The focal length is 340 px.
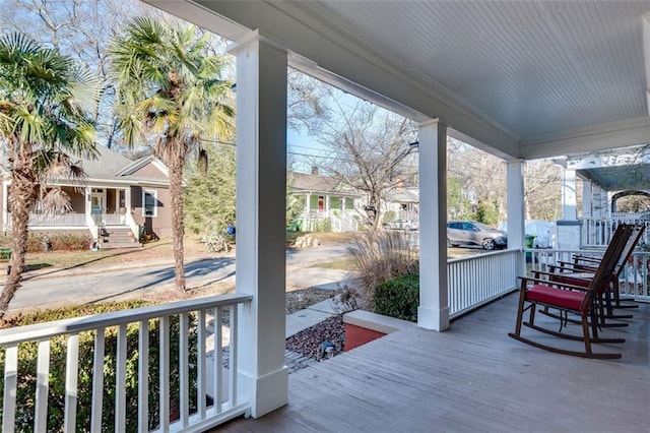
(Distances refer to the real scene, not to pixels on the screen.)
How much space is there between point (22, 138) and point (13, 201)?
600 mm

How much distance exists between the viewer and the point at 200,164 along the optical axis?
202 inches

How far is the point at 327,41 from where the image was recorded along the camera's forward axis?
8.08ft

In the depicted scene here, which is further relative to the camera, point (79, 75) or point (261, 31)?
point (79, 75)

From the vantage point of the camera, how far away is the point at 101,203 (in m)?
3.86

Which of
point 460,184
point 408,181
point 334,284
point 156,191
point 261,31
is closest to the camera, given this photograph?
point 261,31

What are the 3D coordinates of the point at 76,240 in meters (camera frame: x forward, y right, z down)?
(3.55, -2.56, 0.25)

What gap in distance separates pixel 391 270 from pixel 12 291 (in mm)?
4411

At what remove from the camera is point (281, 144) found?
7.20 ft

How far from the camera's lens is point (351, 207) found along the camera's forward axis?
26.0 ft

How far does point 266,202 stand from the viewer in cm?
210

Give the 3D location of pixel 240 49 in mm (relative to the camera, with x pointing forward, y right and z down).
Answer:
(2148, -528, -1041)

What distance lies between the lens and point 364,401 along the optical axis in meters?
2.23

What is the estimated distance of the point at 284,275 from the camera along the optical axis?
2.21 m

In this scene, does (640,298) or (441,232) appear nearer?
(441,232)

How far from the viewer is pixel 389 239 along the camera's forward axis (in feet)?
17.4

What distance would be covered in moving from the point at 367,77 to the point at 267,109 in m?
1.10

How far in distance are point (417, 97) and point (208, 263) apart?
4241 millimetres

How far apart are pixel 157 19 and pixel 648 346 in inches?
251

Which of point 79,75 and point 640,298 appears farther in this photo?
point 640,298

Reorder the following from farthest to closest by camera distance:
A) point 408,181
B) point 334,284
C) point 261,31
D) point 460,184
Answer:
point 460,184 > point 408,181 > point 334,284 > point 261,31

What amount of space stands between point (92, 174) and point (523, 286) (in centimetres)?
467

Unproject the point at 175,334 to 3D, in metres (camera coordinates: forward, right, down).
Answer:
(2.58, -1.12, 0.88)
